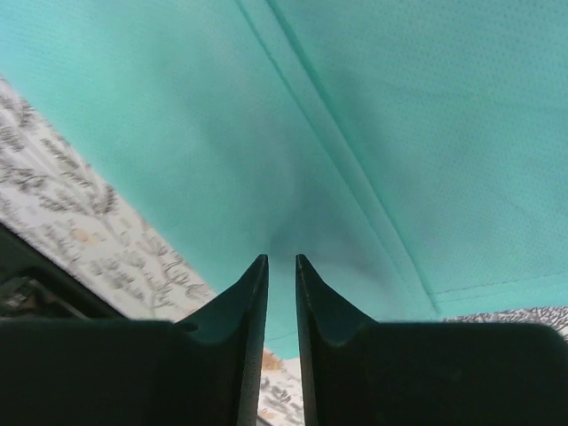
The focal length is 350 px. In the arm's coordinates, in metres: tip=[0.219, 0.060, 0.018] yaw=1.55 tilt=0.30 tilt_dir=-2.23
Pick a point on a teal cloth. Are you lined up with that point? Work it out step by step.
Teal cloth: pixel (383, 138)
Spot straight below the gripper: (287, 242)
Offset right in the picture ≈ 0.033 m
Offset up in the picture ≈ 0.058 m
Picture right, in the arm's axes = (cos(yaw), sin(yaw)) = (cos(1.55), sin(1.55)) = (0.021, 1.000)
Picture up, in the arm's axes = (-sin(yaw), cos(yaw)) = (-1.000, 0.021)
Move = offset right × picture right + offset up × picture up = 0.033 × (0.021, 1.000) + 0.058 × (-1.000, 0.021) = (-0.057, 0.034) m
Target = tip + move = (0.219, 0.060) + (-0.057, 0.034) = (0.162, 0.094) m
Length of the move = √((-0.057)² + 0.034²) = 0.066 m
Lined up (within 0.02 m)? 0.066 ≥ 0.02, so no
